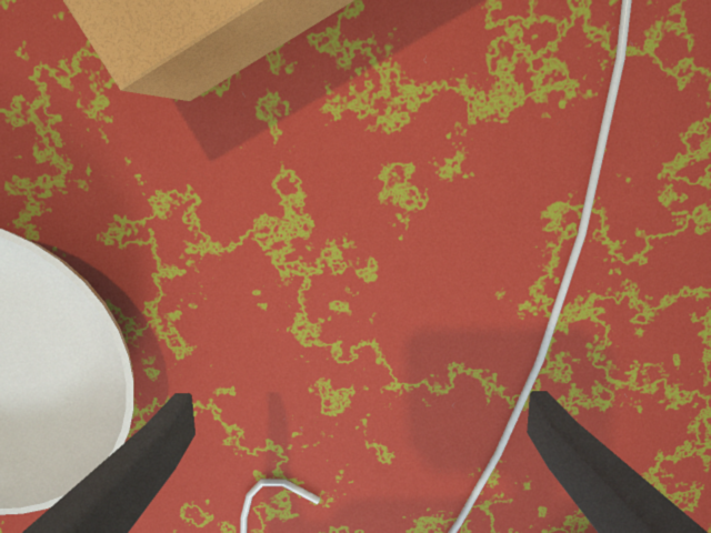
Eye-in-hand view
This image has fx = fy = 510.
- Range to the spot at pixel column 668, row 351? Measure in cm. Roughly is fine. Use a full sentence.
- The distance from the camera to the spot at pixel column 668, row 351 is 23 cm.
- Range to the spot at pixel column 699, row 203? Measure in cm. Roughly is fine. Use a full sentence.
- The distance from the camera to the spot at pixel column 699, row 203 is 22 cm.
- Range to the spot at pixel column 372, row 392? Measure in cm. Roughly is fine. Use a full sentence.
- The distance from the camera to the spot at pixel column 372, row 392 is 24 cm.
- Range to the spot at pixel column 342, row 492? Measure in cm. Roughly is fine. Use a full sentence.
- The distance from the camera to the spot at pixel column 342, row 492 is 25 cm.
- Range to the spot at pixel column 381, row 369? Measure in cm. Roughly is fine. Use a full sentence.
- The distance from the camera to the spot at pixel column 381, row 369 is 24 cm.
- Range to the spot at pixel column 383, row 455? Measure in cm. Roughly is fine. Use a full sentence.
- The distance from the camera to the spot at pixel column 383, row 455 is 25 cm.
